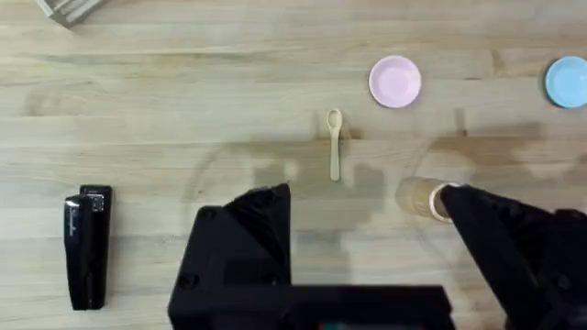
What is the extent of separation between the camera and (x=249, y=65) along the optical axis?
1.659 ft

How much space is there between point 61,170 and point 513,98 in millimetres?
694

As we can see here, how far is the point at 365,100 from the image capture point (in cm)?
51.2

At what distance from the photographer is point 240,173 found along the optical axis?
50.5 centimetres

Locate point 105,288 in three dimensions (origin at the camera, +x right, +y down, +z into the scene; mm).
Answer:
(-273, 176, 490)

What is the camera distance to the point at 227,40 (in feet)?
1.655

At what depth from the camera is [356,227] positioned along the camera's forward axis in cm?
51.2

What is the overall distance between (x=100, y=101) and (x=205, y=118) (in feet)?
0.515

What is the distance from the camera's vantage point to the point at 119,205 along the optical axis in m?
0.497

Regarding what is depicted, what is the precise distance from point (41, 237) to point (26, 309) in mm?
105

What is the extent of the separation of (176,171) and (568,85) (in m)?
0.617

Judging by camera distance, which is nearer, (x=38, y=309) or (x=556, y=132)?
(x=38, y=309)

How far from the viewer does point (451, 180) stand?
0.517 m

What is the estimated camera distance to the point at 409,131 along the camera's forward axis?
20.26 inches

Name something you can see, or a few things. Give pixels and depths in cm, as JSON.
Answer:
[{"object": "pink plate", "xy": [394, 81], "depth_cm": 51.0}, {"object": "black stapler", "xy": [87, 247], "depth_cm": 44.4}, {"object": "small wooden spoon", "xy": [335, 148], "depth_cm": 50.8}, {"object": "cup", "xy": [421, 196], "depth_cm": 48.5}]

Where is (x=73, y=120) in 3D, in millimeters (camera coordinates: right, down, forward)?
(-321, -71, 494)
